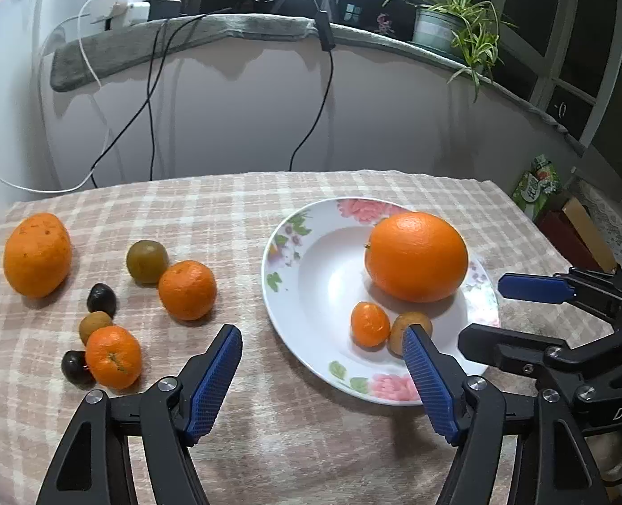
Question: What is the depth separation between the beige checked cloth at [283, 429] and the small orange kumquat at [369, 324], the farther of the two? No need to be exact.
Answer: 3 cm

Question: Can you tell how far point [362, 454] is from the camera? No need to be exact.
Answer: 12 cm

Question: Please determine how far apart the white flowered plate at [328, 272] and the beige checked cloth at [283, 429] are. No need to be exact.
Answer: 12 cm

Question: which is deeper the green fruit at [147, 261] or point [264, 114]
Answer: Point [264, 114]

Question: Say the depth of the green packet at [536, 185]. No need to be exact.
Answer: 60 cm

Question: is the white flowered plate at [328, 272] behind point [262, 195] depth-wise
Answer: No

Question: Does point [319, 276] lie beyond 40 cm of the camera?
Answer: No

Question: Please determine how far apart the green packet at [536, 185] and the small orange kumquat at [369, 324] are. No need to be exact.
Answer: 81 cm

